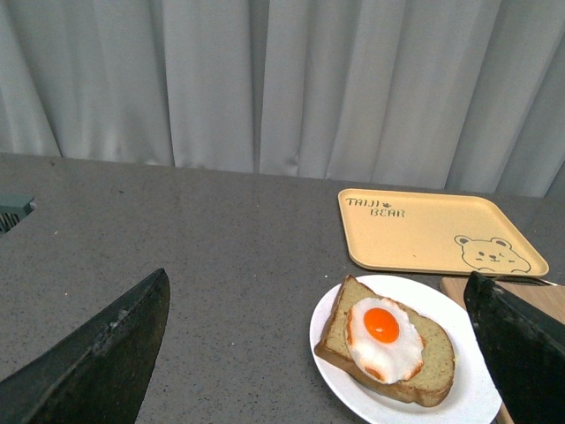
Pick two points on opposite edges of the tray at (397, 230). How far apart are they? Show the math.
Real size ≈ 31.7 cm
Edges: (344, 228), (526, 239)
Size in the image = √((526 - 344)² + (239 - 228)²) = 182 px
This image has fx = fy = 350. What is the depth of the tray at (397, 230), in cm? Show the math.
Distance = focal length × real size / size in the image = 350 × 31.7 / 182 = 61.0 cm
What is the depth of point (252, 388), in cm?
36.1
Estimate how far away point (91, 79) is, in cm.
69.2
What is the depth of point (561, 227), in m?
0.668
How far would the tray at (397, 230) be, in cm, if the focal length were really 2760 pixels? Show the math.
Distance = focal length × real size / size in the image = 2760 × 31.7 / 182 = 480.7 cm
